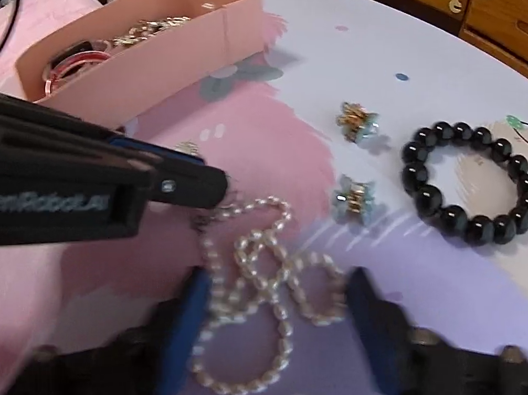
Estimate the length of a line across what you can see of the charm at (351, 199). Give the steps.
True size ≈ 2.0 cm
Edges: (333, 195), (374, 204)
Size in pixels = √((374 - 333)² + (204 - 195)²) = 42 px
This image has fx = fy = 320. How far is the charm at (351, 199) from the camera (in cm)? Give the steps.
Depth = focal length × true size / size in pixels = 320 × 2.0 / 42 = 15.2 cm
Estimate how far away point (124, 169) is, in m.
0.067
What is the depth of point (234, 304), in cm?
12.3
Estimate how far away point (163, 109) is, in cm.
19.8
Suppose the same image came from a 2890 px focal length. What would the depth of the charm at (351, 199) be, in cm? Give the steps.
Depth = focal length × true size / size in pixels = 2890 × 2.0 / 42 = 137.6 cm
